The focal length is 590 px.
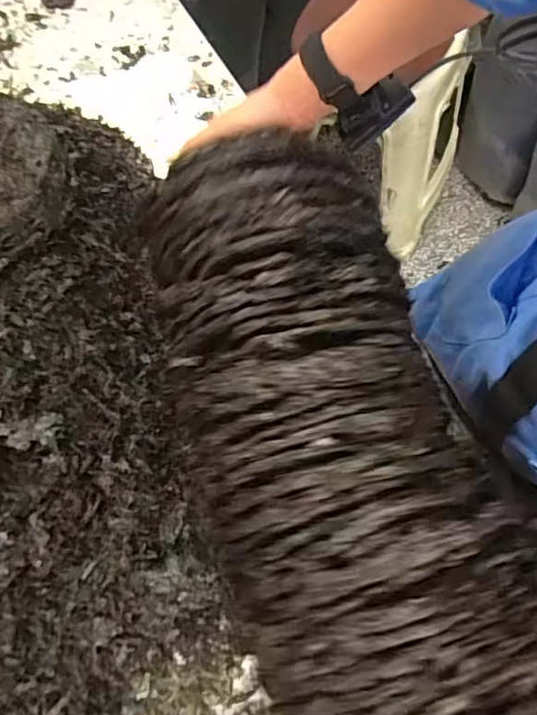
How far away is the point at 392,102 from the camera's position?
46.6 centimetres

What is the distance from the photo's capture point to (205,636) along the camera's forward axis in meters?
0.531

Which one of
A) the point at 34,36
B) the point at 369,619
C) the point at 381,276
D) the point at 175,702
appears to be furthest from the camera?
the point at 34,36

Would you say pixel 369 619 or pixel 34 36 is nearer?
pixel 369 619

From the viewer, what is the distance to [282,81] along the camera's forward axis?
44.6 cm

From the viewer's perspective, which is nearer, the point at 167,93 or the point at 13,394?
the point at 13,394

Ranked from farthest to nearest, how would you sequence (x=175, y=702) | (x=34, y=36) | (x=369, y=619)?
(x=34, y=36) → (x=175, y=702) → (x=369, y=619)

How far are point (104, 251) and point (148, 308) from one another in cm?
8.3

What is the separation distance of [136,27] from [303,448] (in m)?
0.681

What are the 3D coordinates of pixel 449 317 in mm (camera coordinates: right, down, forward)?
(169, -39, 541)

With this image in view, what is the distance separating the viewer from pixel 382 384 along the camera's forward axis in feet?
1.299

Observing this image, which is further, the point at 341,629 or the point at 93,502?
the point at 93,502

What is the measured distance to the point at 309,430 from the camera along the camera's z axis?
1.231ft

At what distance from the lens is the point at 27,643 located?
0.528m

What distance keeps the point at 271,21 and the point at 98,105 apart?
81.0 centimetres

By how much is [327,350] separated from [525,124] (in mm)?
1075

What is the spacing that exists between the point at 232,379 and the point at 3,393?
0.281 metres

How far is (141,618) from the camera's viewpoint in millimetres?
523

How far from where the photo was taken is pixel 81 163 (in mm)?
680

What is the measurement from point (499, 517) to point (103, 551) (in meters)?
0.343

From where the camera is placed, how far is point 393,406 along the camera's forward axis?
390 mm

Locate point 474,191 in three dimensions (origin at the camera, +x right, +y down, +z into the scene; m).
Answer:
(0.541, -0.438, 1.491)

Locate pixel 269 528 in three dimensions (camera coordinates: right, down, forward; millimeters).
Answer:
(2, 103, 375)
